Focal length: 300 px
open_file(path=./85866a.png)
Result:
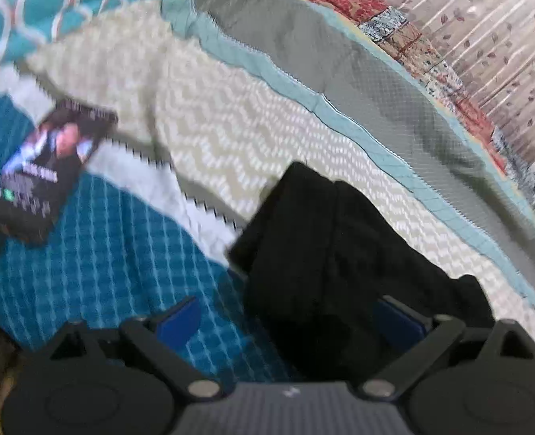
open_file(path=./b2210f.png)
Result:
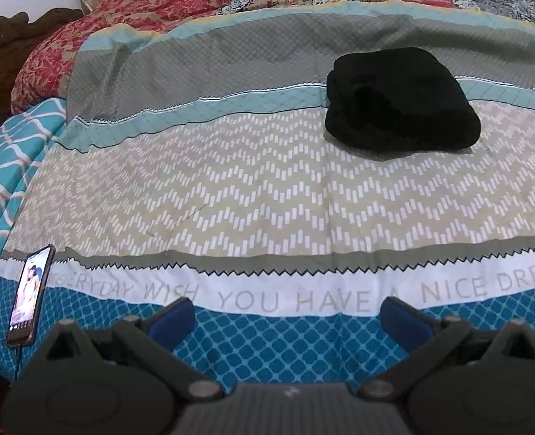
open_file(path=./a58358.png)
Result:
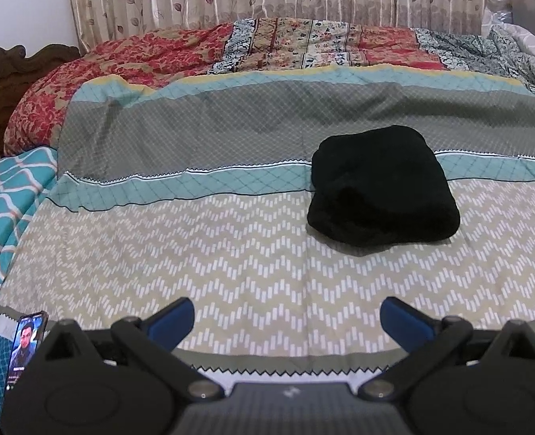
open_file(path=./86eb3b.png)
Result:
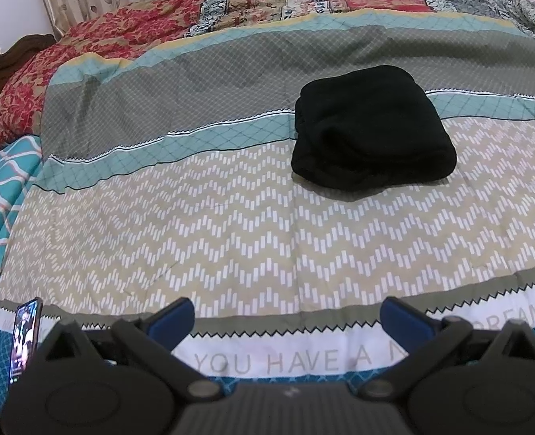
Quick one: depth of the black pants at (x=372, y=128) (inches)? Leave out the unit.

12.4

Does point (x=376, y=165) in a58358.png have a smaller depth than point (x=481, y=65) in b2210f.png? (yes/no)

Yes.

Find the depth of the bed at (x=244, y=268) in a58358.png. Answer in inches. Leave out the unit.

14.3

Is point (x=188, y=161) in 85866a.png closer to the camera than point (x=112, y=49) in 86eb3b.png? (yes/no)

Yes.

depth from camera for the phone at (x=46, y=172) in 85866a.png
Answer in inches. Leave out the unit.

7.6

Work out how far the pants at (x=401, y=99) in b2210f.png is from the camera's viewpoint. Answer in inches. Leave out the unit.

12.0

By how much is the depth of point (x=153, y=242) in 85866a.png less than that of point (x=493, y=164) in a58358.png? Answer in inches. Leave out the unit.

9.3

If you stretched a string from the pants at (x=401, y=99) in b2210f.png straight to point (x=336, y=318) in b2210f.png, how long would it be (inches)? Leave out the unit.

10.1

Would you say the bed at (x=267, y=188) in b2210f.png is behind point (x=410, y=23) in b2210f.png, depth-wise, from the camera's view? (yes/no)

No.

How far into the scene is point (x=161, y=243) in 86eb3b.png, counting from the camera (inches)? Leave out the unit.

13.7

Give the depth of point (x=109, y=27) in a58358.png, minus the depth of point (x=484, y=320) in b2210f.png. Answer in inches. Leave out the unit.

34.6

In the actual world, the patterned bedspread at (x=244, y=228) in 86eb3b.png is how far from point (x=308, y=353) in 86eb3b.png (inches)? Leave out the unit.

6.2

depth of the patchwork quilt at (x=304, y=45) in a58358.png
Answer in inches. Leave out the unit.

34.0

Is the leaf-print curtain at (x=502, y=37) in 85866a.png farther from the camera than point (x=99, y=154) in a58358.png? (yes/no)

Yes.

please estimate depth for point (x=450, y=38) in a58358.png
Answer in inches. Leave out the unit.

33.4

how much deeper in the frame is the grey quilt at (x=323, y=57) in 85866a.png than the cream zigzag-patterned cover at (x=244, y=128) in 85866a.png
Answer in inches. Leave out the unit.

8.9

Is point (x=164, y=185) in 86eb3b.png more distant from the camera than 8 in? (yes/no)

Yes.

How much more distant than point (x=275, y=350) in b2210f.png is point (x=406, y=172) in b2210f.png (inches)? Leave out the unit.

3.7

